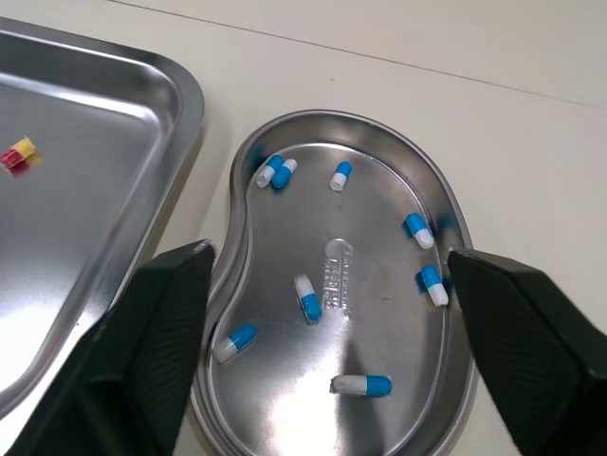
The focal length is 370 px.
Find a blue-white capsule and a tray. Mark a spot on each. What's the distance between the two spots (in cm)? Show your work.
Blue-white capsule: pixel (243, 336), depth ≈ 14.8 cm
Tray: pixel (264, 403), depth ≈ 14.0 cm
Difference in the image plane ≈ 2.5 cm
Depth difference = 14.8 - 14.0 = 0.8 cm
Straight-line distance = sqrt(difference in the image plane^2 + depth difference^2) = sqrt(2.5^2 + 0.8^2) = 2.6 cm
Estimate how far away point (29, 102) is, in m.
0.21
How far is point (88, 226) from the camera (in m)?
0.18
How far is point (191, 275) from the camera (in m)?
0.08
